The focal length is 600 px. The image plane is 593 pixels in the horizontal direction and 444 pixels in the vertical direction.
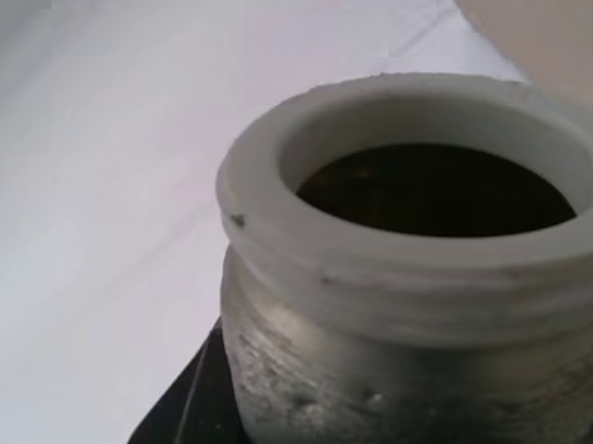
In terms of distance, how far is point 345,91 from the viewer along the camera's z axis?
0.064m

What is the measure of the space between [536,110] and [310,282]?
3.1 cm

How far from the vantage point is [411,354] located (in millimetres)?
50

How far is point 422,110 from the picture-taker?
0.209ft

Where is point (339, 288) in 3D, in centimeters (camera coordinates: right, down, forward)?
(0.4, 0.5, 4.8)

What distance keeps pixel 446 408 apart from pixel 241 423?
0.079 feet

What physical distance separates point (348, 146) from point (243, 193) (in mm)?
15

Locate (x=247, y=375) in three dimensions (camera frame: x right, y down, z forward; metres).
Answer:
(-0.005, 0.016, 0.060)

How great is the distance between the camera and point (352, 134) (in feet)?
0.213

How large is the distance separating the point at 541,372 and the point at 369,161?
29 millimetres

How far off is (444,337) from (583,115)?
2.9 centimetres

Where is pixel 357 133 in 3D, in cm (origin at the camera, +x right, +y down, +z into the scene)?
(0.7, -1.0, 6.5)

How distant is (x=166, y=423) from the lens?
0.214 ft

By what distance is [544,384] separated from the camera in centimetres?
5.1

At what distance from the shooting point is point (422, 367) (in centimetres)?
5.0

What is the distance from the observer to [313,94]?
0.065 meters

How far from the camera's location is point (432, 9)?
81.8 cm
